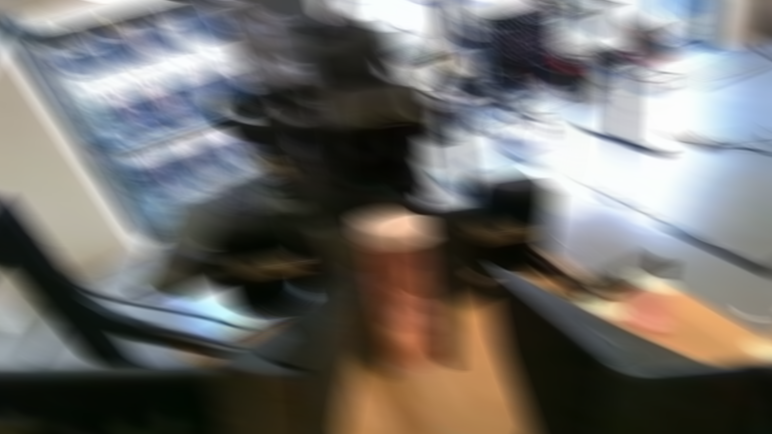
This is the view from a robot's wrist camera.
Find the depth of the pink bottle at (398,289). 154 mm
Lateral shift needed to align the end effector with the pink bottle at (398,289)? left: 9 mm
